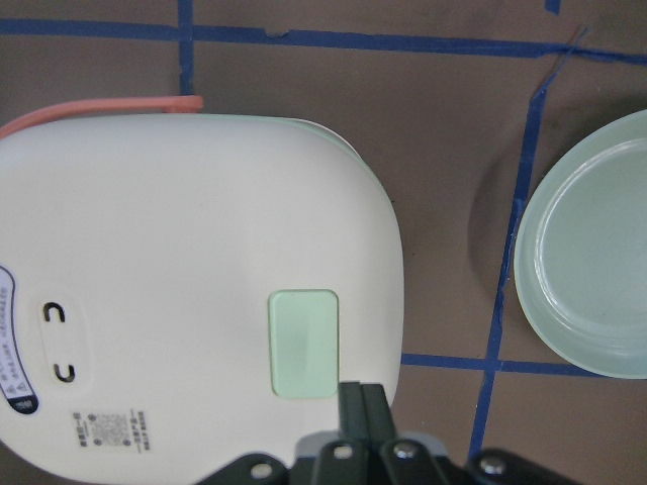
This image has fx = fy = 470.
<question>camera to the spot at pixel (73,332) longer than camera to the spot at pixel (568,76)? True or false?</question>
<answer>false</answer>
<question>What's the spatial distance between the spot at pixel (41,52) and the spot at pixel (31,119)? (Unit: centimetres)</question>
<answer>17.2 cm</answer>
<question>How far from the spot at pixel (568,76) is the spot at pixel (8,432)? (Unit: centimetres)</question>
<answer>37.2 cm</answer>
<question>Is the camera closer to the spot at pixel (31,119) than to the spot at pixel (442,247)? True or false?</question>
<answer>true</answer>
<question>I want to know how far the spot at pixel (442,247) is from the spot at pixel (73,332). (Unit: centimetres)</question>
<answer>25.6 cm</answer>
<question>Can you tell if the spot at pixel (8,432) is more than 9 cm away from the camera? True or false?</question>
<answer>true</answer>
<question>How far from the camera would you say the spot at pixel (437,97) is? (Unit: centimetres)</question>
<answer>32.4 cm</answer>
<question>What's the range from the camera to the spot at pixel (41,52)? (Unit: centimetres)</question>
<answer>32.6 cm</answer>
